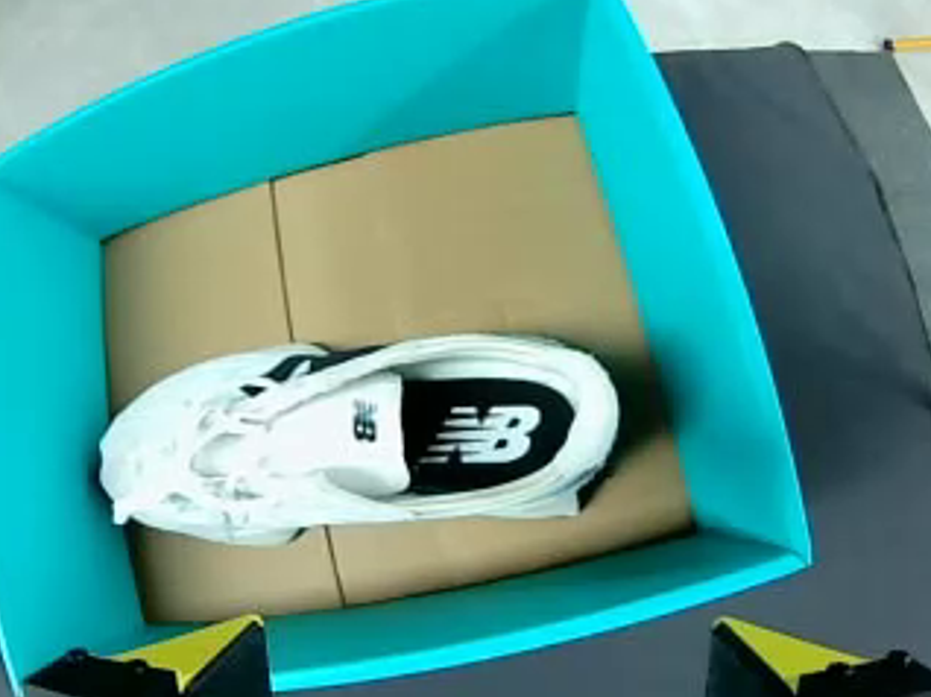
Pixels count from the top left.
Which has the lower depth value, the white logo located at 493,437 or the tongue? the tongue
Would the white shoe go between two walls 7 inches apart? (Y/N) Y
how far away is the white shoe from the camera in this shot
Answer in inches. 10.7 inches
